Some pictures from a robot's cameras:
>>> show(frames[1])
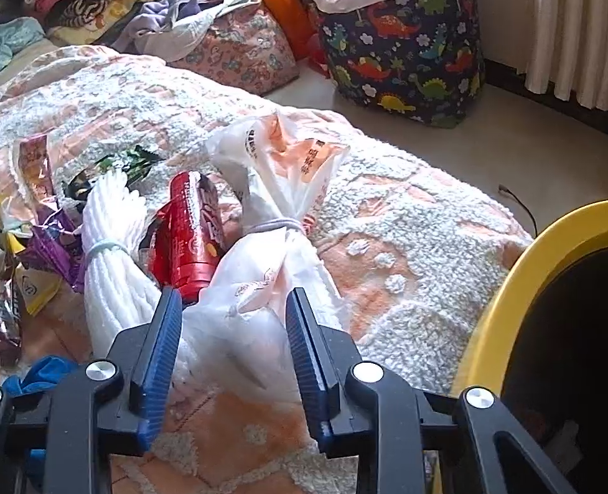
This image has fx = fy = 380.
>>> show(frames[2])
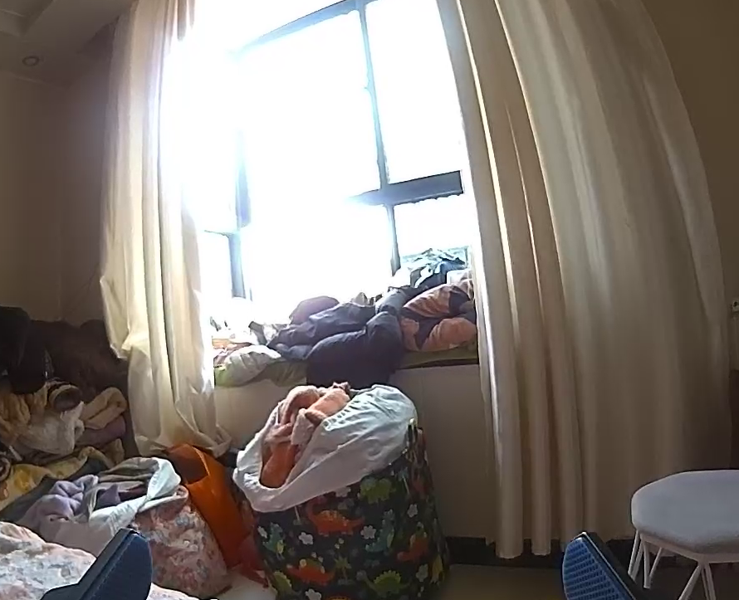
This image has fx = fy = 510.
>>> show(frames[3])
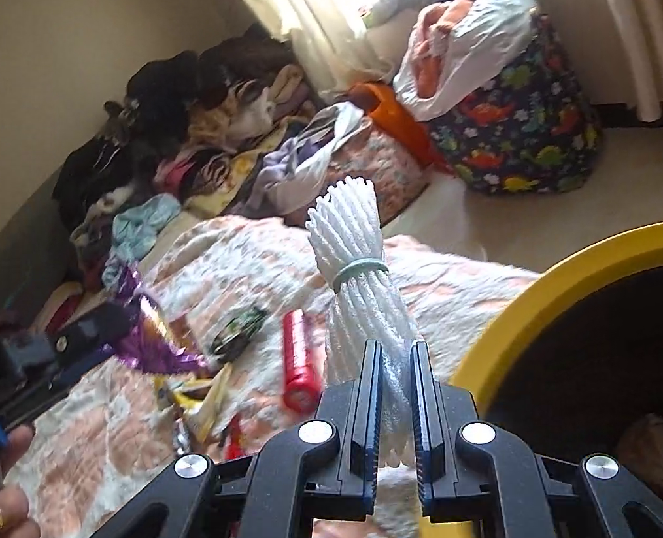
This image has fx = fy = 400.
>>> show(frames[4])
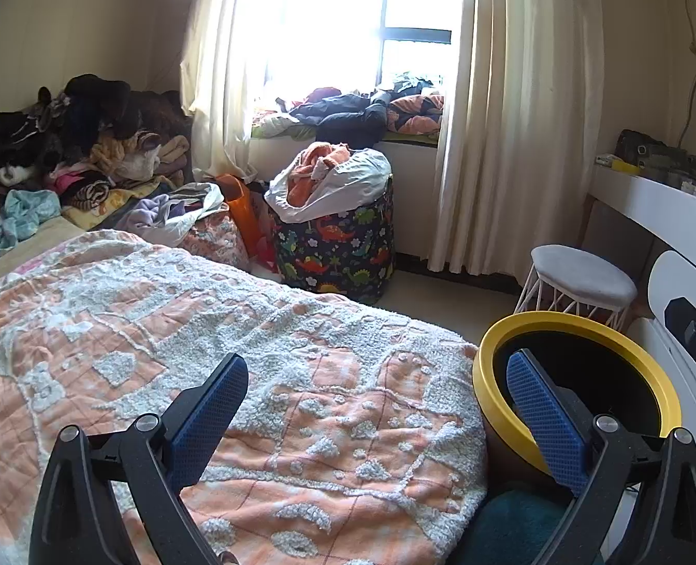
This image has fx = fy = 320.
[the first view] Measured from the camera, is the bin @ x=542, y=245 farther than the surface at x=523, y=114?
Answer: No
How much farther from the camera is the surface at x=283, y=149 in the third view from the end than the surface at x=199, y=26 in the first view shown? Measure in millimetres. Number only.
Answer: 1693
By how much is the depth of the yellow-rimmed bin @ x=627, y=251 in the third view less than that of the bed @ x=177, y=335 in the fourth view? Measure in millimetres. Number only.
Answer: 127
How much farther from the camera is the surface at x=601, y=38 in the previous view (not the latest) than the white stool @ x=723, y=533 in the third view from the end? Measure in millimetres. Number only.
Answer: 314
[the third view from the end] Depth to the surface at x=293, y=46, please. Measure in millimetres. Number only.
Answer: 2769
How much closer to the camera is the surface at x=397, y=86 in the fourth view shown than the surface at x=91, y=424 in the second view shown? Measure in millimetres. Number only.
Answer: 236
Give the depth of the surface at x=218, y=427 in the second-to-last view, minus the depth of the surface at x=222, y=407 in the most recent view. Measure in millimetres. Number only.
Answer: 248
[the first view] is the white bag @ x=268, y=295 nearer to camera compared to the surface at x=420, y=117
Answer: Yes
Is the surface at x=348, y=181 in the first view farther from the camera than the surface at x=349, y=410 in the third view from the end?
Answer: No
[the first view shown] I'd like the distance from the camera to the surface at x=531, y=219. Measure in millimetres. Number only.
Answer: 845
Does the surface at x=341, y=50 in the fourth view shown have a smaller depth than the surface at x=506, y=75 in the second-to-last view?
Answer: No
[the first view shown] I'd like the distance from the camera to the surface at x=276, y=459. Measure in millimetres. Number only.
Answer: 149
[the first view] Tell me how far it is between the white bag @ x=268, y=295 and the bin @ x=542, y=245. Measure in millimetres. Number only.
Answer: 139
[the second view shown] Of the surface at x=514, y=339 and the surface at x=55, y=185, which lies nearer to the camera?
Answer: surface at x=514, y=339
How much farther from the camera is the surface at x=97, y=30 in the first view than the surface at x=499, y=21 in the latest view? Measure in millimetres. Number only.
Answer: 355
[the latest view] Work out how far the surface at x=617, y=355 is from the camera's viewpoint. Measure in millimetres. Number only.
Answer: 314
